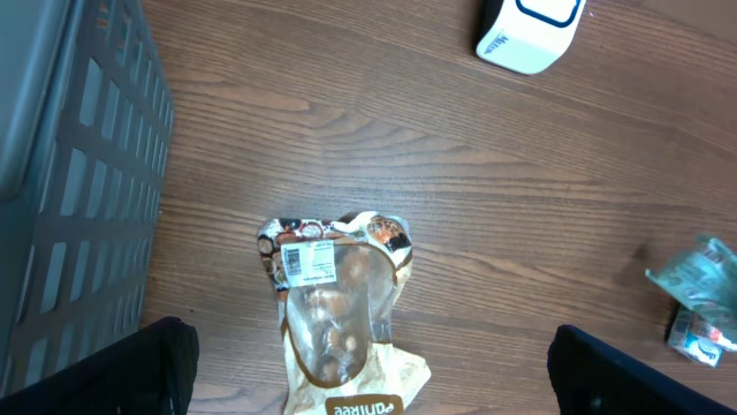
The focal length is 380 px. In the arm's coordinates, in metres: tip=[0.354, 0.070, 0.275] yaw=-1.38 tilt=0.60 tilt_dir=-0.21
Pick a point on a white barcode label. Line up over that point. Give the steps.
White barcode label: at (308, 257)
Spot straight below the gripper: (296, 270)
Offset right in the image ≈ 0.009 m
Offset up in the image ≈ 0.011 m
Image right, in the arm's axes = (cos(yaw), sin(yaw)) = (cos(-1.38), sin(-1.38)) = (0.190, -0.982)
Image up, in the arm's axes = (-sin(yaw), cos(yaw)) = (0.982, 0.190)
Move = offset right · image right + offset up · image up = 0.009 · (0.190, -0.982) + 0.011 · (0.982, 0.190) = (0.013, -0.007) m
Target = tip + move = (0.354, 0.070) + (0.013, -0.007) = (0.367, 0.063) m
Length of the move = √(0.013² + (-0.007)²) = 0.015 m
Lined up to begin with (within 0.02 m)? 0.015 < 0.02, so yes
